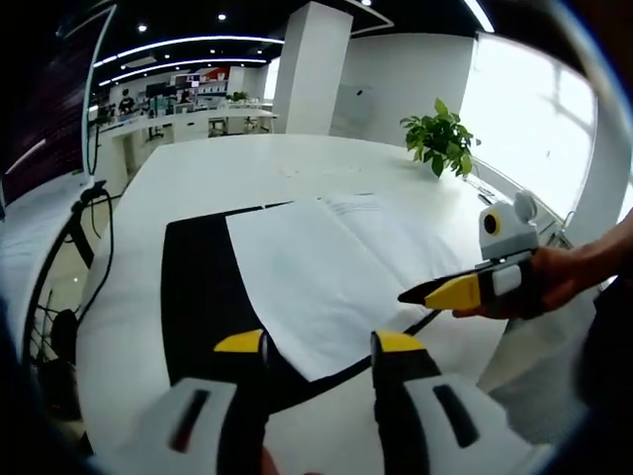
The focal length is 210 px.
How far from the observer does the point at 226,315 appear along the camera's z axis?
0.201 m

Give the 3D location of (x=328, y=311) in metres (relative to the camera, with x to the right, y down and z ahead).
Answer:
(0.011, 0.082, 0.225)

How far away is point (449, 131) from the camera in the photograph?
0.728 meters

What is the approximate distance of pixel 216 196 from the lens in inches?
15.51

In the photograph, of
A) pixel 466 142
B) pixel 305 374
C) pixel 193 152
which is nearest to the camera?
pixel 305 374

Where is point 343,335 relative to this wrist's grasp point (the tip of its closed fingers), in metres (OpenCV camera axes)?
(0.023, 0.045, 0.086)

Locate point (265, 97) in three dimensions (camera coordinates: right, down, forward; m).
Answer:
(-1.729, -4.557, 5.522)

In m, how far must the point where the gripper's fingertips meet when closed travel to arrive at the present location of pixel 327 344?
0.092

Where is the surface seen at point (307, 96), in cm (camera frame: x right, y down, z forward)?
(-16.0, -193.5, 238.9)

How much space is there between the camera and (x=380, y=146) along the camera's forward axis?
3.923ft

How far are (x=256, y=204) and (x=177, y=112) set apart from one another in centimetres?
374.8

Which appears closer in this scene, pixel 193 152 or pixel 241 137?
pixel 193 152

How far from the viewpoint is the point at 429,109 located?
80.52 inches

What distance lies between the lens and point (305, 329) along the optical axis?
204mm

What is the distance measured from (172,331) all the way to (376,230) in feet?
1.137

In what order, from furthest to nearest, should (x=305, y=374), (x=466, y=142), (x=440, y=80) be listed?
(x=440, y=80) → (x=466, y=142) → (x=305, y=374)

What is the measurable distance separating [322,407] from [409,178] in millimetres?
786

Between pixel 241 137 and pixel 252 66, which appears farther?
pixel 252 66

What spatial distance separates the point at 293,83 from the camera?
2175 mm

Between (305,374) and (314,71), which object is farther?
(314,71)

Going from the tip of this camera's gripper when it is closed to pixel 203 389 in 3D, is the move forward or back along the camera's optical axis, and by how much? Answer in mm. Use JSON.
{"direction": "back", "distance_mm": 65}

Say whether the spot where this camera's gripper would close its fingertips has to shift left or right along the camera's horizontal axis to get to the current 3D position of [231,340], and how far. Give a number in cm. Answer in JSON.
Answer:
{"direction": "left", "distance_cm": 5.0}

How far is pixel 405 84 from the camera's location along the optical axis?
2168 mm

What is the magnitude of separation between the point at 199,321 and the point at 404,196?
1.872 feet

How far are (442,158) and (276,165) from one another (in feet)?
2.272

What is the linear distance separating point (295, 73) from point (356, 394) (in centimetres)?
300.5

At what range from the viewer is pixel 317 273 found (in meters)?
0.269
